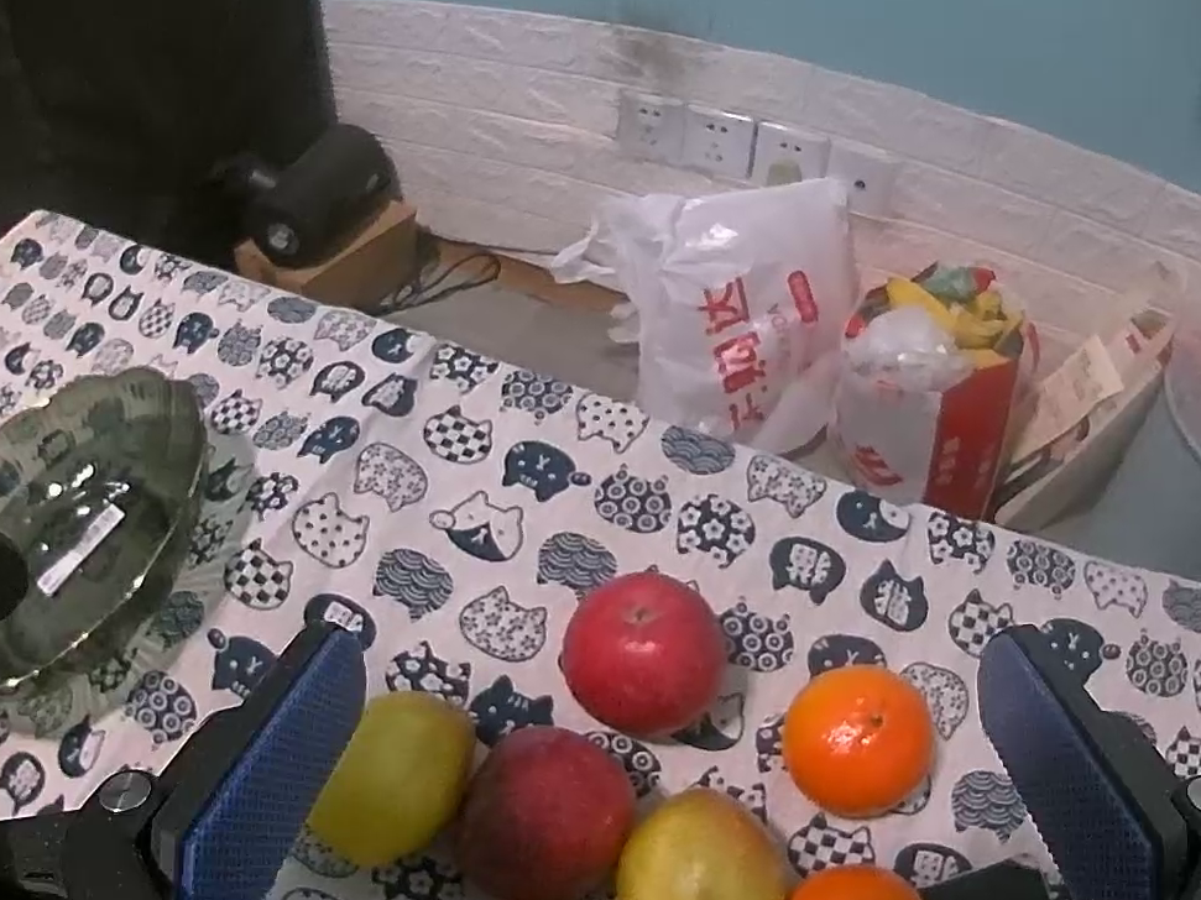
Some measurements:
Prompt: To push the yellow-green pear closer to the yellow apple located at (392, 780), which way in the camera image should the gripper shove it, left or right?
Response: Left.

Prompt: If the robot visits the yellow-green pear first and then the yellow apple located at (392, 780), which way does it travel between them, left or right?
Response: Left.

